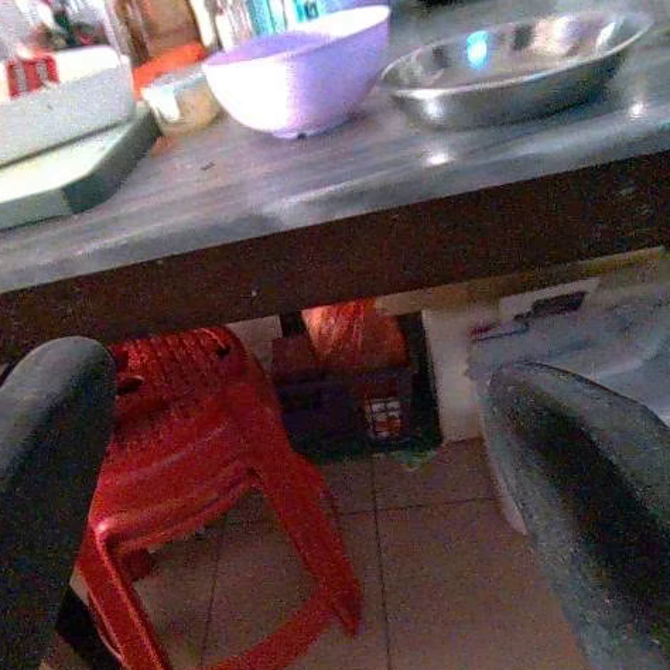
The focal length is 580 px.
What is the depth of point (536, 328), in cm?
83.8
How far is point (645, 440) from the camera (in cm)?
7.1
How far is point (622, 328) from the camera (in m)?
0.792
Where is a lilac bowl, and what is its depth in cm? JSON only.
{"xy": [293, 84], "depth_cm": 36.0}
